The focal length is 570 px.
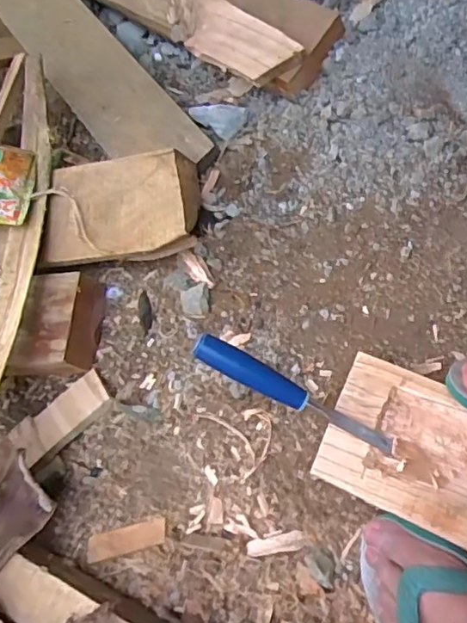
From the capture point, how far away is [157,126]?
0.75 meters

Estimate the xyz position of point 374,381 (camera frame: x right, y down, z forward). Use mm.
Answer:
(134, 65, 539)

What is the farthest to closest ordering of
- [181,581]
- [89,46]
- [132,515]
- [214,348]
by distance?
[89,46], [132,515], [181,581], [214,348]

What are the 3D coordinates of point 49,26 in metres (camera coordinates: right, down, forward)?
(-0.285, -0.440, 0.855)

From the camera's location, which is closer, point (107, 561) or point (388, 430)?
point (388, 430)

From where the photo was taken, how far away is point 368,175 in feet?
2.18

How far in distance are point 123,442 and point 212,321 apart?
0.17m

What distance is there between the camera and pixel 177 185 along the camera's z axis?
25.49 inches

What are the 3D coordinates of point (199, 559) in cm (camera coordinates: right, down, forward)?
(-2.9, 23.1, 58.2)

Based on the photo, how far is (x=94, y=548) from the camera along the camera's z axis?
0.63 m

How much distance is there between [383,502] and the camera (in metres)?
0.51

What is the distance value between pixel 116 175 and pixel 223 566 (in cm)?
43.6

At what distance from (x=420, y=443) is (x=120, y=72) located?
631mm

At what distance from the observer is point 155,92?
0.77 metres

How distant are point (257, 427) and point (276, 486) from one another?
0.06 metres

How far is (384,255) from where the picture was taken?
2.066 ft

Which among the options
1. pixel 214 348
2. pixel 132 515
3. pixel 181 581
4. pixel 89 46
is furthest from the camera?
pixel 89 46

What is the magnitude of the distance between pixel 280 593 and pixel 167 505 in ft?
0.49

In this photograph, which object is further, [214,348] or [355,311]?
[355,311]

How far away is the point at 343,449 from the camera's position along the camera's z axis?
1.731 ft

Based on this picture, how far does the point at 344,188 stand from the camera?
2.209 feet

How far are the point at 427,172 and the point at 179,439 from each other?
0.41 metres

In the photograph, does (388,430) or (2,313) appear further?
(2,313)
